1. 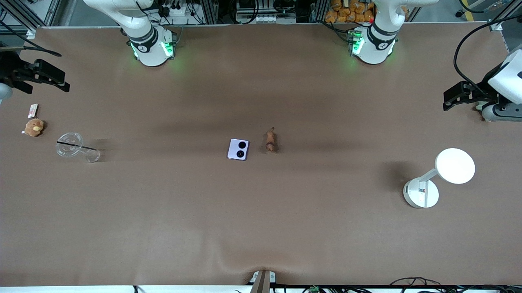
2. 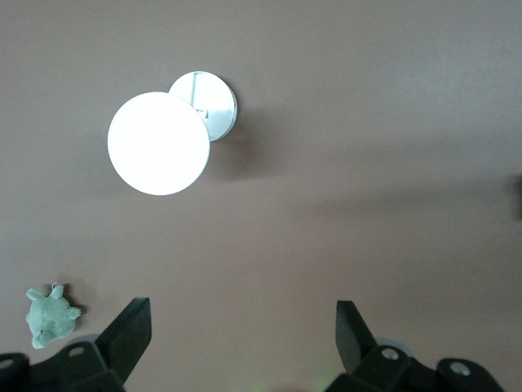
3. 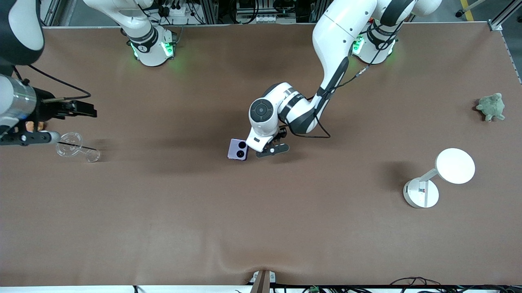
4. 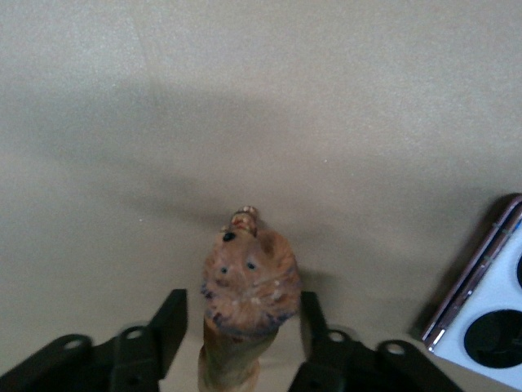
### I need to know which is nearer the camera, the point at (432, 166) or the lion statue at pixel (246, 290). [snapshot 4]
the lion statue at pixel (246, 290)

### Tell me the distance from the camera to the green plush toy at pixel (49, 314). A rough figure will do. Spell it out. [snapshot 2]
sixty-two centimetres

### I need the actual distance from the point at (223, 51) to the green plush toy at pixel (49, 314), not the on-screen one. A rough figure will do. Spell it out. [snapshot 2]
sixty-one centimetres

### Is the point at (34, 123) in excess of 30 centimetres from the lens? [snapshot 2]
yes

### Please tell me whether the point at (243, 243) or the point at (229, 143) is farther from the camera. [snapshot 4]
the point at (229, 143)

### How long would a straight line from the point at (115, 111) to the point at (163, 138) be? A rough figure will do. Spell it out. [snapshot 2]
twenty-eight centimetres

